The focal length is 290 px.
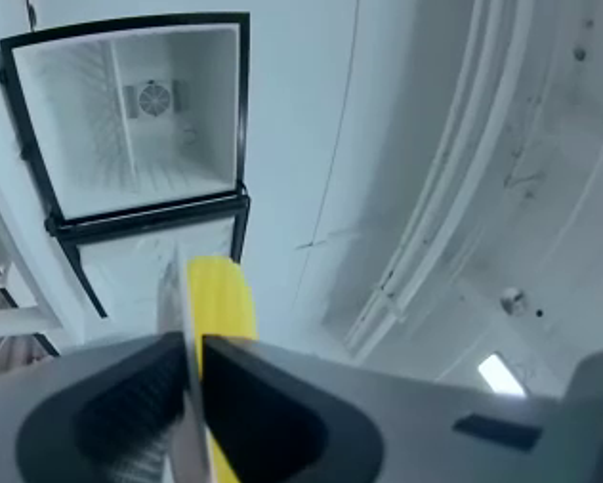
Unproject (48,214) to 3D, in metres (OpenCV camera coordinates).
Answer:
(-0.537, -0.042, 0.460)

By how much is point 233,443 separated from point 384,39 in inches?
71.91

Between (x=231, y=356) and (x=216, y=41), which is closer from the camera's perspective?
(x=231, y=356)

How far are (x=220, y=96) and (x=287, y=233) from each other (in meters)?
1.485

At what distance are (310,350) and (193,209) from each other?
3.001 metres

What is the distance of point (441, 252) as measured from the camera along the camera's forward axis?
210.8 cm

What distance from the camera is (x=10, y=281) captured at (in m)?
0.724

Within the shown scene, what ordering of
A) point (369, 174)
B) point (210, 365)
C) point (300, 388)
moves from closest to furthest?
1. point (300, 388)
2. point (210, 365)
3. point (369, 174)

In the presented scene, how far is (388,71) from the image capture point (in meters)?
1.569

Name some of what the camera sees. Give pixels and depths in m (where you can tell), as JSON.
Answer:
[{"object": "small fridge", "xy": [130, 119], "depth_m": 0.603}, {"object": "corn", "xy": [220, 314]}]

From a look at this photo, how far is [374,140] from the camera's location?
6.135 feet

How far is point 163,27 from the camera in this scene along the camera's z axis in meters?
0.367

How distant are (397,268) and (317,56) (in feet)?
5.589

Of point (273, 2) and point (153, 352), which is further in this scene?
point (273, 2)

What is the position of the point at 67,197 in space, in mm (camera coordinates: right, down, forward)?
(-495, -83, 476)

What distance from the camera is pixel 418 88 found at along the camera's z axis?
1.773 meters

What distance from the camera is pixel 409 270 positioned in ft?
7.858

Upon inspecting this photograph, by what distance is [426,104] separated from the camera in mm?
1894
